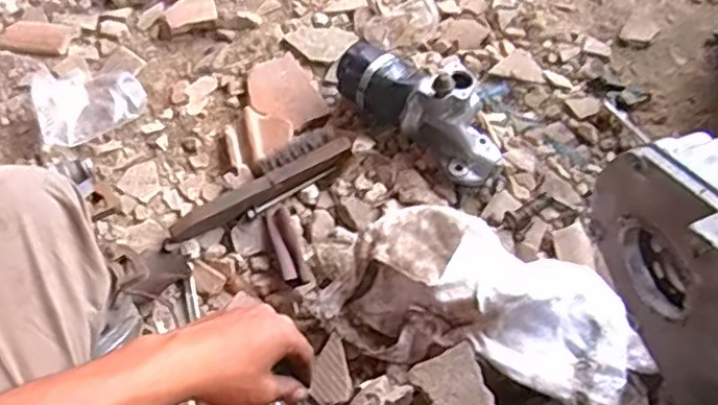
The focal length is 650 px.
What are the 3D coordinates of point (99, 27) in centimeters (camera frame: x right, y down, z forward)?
(-35.4, -23.8, 89.0)

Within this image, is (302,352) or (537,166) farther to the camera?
(537,166)

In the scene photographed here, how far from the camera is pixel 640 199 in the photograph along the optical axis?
0.446m

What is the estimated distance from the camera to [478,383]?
2.129ft

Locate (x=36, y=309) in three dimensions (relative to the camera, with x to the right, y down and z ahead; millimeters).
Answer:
(-209, 69, 422)

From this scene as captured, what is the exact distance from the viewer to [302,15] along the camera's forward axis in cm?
93.5

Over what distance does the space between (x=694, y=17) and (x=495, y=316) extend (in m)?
0.605

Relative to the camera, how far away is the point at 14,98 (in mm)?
827

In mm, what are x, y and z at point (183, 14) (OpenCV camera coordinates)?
(-241, -258, 895)

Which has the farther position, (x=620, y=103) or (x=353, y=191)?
(x=620, y=103)

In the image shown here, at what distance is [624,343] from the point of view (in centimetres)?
69.3

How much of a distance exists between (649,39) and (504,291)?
0.501m

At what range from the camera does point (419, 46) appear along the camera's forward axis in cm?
91.5

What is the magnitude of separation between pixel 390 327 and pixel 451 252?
0.344 feet

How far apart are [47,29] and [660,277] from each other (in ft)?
2.663

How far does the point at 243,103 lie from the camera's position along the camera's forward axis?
85.7cm

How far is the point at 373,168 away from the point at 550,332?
0.928 feet

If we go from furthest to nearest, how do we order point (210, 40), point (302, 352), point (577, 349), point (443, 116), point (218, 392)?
point (210, 40) > point (443, 116) > point (577, 349) > point (302, 352) > point (218, 392)

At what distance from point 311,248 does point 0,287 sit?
381 mm

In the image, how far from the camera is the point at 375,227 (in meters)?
0.703

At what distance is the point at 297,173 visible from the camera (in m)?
0.781

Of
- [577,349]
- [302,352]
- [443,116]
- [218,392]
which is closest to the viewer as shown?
[218,392]
